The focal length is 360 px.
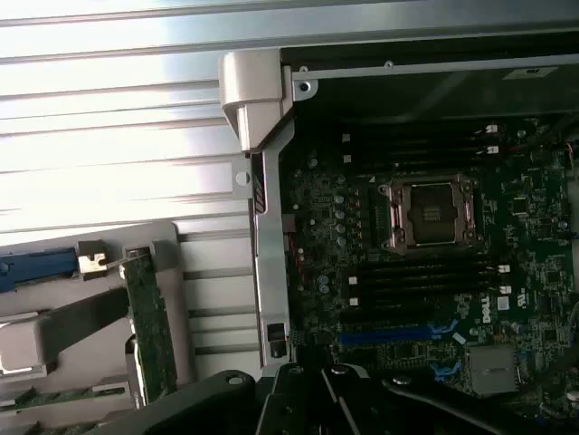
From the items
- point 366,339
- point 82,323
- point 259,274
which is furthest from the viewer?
point 366,339

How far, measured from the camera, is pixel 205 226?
0.372 meters

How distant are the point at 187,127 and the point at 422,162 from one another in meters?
0.244

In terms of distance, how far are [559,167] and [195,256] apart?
38.4cm

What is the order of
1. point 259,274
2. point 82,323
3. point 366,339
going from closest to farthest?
1. point 259,274
2. point 82,323
3. point 366,339

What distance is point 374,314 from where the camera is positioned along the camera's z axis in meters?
0.352

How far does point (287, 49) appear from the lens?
20.5 cm

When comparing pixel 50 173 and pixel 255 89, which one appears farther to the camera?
pixel 50 173

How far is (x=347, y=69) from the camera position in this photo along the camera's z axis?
20.6 centimetres

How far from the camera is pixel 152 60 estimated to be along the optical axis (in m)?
0.373

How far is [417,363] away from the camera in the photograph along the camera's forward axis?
1.166ft

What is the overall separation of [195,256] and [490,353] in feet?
1.027

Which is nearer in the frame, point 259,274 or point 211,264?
point 259,274

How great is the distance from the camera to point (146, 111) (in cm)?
37.3

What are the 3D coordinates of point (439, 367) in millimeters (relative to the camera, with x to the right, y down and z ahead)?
(151, 146, 355)

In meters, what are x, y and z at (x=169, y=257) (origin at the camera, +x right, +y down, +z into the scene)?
(-0.121, 0.036, 0.362)

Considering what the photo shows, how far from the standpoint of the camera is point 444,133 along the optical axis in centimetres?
35.4

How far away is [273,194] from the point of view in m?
0.221

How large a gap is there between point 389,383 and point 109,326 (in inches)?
13.54

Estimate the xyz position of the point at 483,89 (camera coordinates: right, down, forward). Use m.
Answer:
(0.147, -0.100, 0.266)

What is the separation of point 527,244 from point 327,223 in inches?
8.06

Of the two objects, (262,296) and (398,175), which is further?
(398,175)

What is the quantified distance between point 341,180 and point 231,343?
202 millimetres
